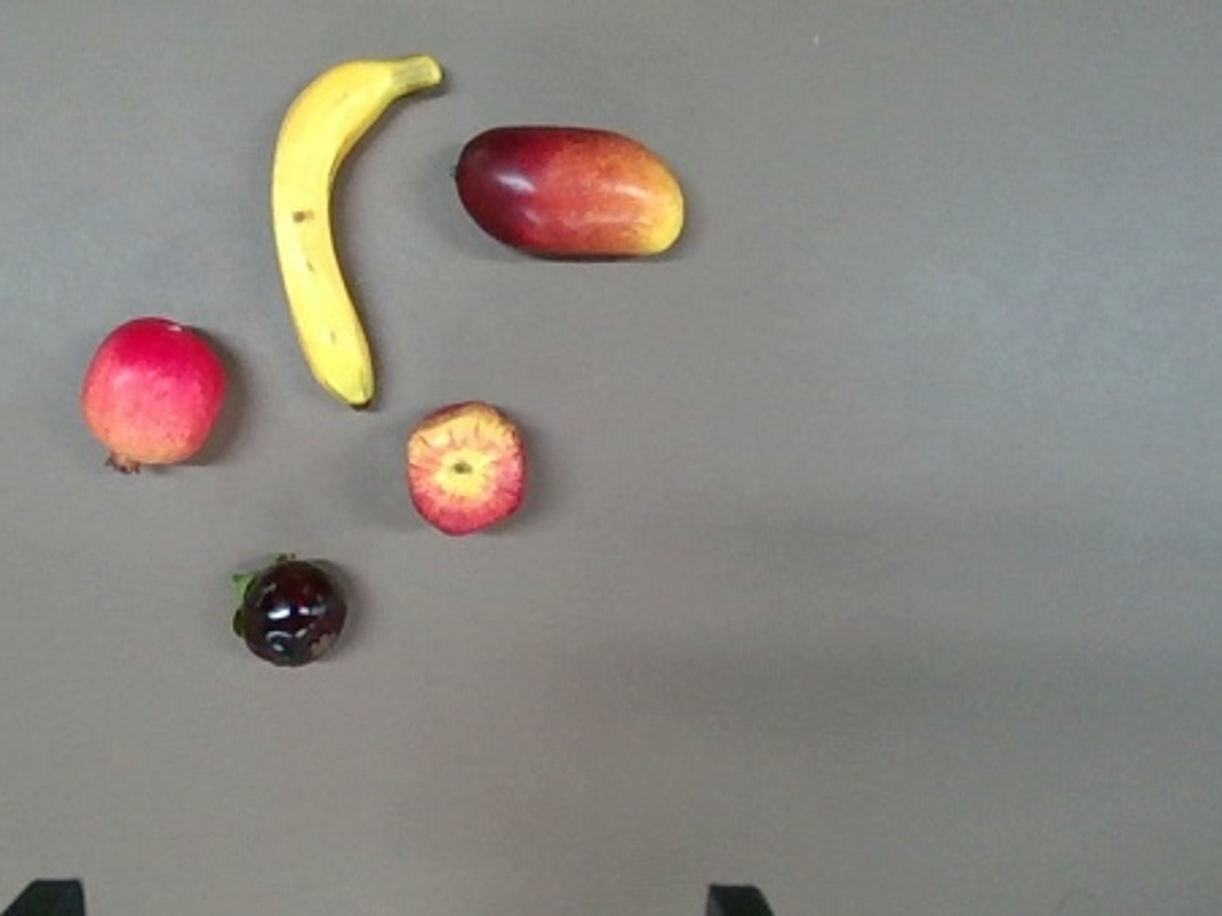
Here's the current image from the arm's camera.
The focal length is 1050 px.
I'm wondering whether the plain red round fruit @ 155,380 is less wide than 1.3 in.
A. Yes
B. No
B. No
